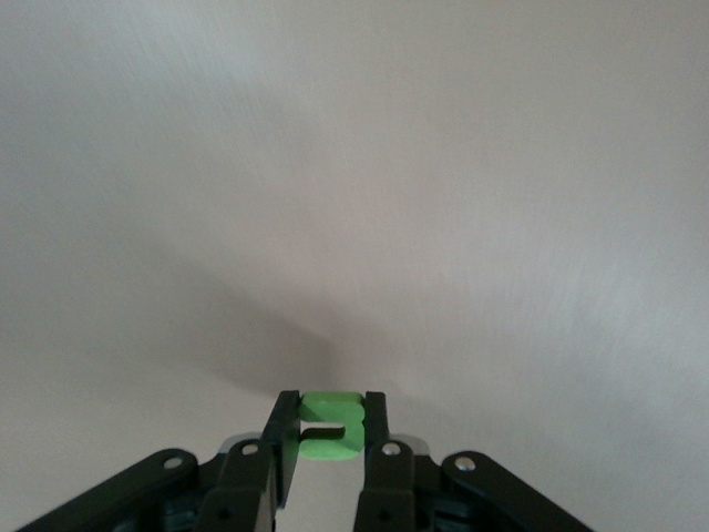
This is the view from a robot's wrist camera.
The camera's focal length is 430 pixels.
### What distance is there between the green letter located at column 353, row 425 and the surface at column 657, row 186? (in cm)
~15.0 cm

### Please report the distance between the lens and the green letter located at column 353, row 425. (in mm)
~148 mm

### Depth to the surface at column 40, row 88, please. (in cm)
~16.4 cm

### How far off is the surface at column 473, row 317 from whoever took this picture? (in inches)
~7.0 in

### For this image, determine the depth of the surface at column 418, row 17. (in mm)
~159 mm

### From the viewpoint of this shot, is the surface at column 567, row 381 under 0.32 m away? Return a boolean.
true

